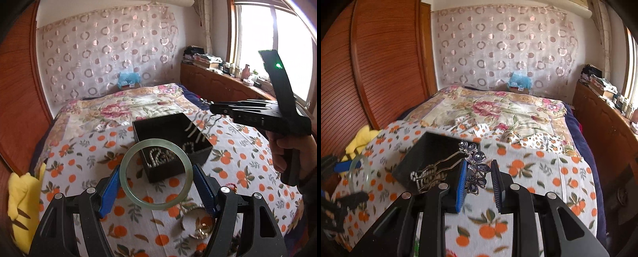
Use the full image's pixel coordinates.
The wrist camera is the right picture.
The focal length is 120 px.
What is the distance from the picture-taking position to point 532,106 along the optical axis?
1.05 meters

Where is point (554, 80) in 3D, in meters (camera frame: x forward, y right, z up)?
(1.486, 1.170, 0.826)

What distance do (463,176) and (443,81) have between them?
232.8cm

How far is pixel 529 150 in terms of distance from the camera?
0.27 metres

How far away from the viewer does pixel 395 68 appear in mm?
739

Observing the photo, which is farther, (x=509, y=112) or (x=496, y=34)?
(x=496, y=34)

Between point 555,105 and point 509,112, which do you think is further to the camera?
point 555,105

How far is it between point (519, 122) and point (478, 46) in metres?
1.49

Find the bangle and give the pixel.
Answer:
(357,172)

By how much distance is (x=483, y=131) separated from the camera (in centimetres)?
75.0

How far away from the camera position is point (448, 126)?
31.86 inches

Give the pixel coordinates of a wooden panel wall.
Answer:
[370,79]

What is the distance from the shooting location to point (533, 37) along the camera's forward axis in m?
1.22

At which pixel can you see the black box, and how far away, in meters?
[408,168], 0.207 meters

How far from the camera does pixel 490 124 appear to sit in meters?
0.84

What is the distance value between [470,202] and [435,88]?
2.31m

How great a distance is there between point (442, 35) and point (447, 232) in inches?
92.90

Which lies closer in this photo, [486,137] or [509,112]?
[486,137]

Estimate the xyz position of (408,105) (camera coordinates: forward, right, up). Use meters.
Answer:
(1.014, -0.677, 0.265)

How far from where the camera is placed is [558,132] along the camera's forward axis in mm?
756
